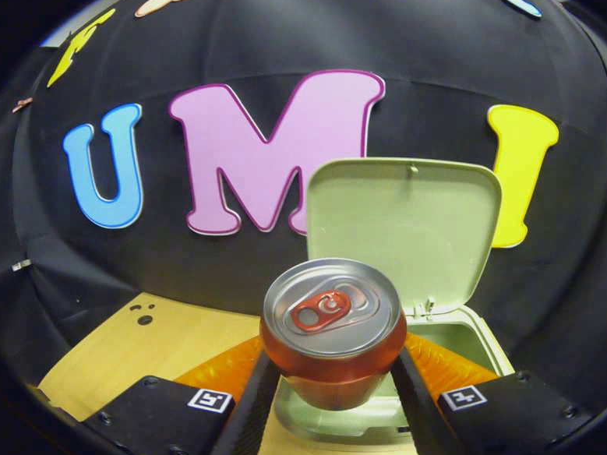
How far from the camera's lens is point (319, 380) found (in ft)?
0.256

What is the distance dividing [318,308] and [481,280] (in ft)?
1.623

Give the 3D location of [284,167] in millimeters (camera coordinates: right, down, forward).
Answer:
(-30, -103, 374)

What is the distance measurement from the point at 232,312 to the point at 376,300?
0.656 metres

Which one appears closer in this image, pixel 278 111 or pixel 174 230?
pixel 278 111

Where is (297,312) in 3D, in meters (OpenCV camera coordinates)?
(-0.003, 0.037, 0.091)

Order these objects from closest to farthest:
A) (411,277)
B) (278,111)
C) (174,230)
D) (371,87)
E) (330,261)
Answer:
(330,261)
(411,277)
(371,87)
(278,111)
(174,230)

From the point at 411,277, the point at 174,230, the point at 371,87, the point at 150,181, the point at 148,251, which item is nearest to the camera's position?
the point at 411,277

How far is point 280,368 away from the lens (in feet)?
0.290

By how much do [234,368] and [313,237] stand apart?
0.557 feet

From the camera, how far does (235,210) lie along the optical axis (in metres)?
0.430

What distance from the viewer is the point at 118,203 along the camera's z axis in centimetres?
44.5

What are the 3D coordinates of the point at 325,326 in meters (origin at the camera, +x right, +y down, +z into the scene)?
(0.007, 0.041, 0.085)

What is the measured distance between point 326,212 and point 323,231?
0.074ft

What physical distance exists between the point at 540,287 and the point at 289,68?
74.2 centimetres

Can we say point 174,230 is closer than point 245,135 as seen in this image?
No

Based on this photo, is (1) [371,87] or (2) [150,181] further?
(2) [150,181]

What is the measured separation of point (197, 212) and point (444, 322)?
44.5cm

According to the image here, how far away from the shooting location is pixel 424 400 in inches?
2.36

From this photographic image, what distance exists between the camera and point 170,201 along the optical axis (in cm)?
44.0

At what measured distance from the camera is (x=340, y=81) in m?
0.295

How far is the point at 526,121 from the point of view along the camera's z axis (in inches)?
9.54

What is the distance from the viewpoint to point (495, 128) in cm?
27.0
